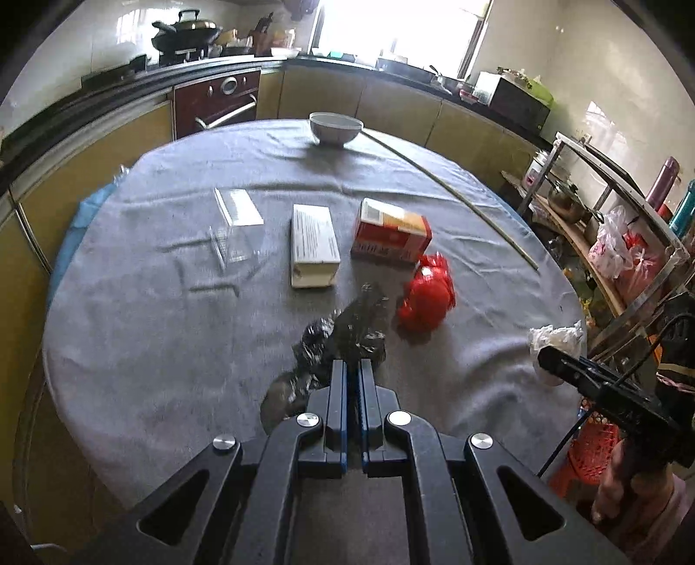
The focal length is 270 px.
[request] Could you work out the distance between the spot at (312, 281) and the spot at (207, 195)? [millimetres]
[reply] 216 millimetres
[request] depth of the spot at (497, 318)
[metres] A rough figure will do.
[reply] 0.29 metres
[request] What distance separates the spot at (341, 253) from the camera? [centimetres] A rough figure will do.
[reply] 29 centimetres
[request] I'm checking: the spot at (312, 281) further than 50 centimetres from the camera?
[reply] no
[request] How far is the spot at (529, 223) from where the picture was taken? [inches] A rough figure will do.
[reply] 41 inches
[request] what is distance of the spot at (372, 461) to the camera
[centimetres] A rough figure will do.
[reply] 6 centimetres
